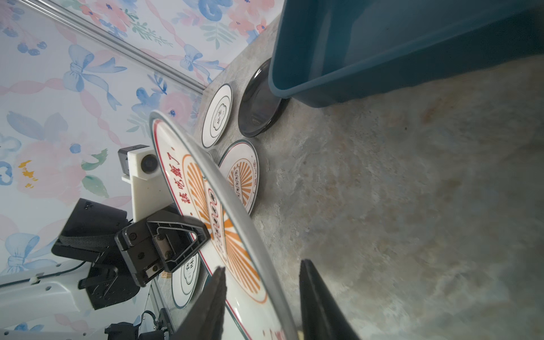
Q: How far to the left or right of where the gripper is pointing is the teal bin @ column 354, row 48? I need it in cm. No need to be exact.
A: 12 right
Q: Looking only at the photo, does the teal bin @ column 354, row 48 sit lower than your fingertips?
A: no
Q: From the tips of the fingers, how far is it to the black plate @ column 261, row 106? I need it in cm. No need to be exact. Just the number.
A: 34
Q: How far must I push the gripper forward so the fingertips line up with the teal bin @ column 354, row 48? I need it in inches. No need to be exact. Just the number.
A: 8
